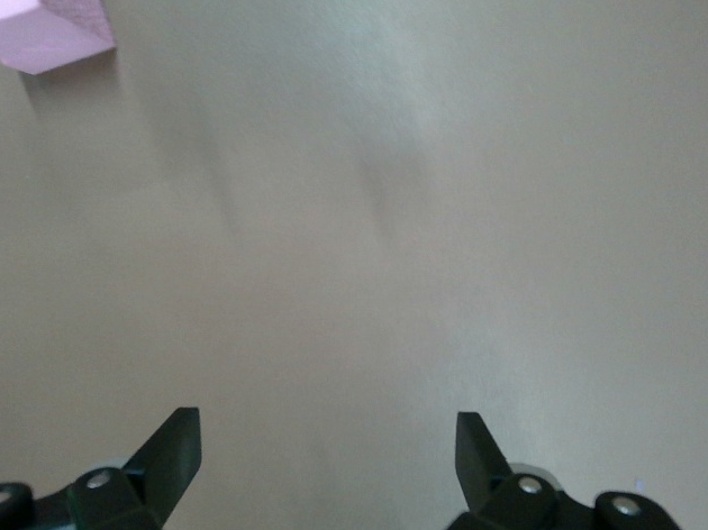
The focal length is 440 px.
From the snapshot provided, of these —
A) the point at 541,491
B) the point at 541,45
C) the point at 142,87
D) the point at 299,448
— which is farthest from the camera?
the point at 299,448

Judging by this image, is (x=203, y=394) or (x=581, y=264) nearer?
(x=581, y=264)

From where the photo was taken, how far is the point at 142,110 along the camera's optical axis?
0.284 m

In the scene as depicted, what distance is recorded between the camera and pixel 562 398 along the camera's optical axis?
0.938ft

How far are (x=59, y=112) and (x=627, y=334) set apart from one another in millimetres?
399

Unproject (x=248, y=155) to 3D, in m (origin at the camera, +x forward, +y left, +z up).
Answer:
(0.282, 0.068, 0.071)

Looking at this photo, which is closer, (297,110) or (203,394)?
(297,110)

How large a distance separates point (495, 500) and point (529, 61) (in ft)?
0.810

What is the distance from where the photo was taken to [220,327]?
301mm

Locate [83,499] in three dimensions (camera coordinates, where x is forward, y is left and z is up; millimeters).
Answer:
(97, 61, -53)

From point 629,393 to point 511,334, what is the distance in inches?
3.43

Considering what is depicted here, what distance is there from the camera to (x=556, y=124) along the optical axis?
26.1cm

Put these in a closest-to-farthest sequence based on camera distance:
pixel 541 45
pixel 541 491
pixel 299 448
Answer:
pixel 541 491, pixel 541 45, pixel 299 448

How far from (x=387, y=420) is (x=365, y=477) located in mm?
47

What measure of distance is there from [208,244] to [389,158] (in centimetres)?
13.2

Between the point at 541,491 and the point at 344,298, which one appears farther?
the point at 344,298

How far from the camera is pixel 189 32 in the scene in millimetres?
273

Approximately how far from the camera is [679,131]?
255 mm

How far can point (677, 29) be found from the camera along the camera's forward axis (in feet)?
0.812

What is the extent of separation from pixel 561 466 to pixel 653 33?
0.907 ft

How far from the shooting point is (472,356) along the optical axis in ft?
0.943

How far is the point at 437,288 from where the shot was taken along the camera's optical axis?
28.3 centimetres

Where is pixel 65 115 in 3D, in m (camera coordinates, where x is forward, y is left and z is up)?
(0.289, 0.191, 0.100)
